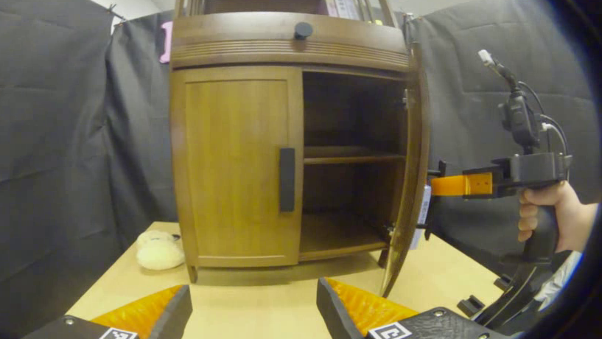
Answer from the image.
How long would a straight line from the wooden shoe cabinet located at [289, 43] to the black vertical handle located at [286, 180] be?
I get 29.4 centimetres.

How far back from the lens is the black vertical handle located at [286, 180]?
Approximately 43.9 centimetres.

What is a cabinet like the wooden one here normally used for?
Storing things.

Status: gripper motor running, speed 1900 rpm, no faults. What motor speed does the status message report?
The reported motor speed is 1900 rpm.

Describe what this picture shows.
A wooden cabinet stands on a light wooden surface in front of dark cloth, with a hand holding a gripper device on the right and gripper jaws at the bottom edge.

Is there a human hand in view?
Yes, on the right.

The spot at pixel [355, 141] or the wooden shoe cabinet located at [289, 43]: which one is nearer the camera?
The wooden shoe cabinet located at [289, 43] is the nearer one.

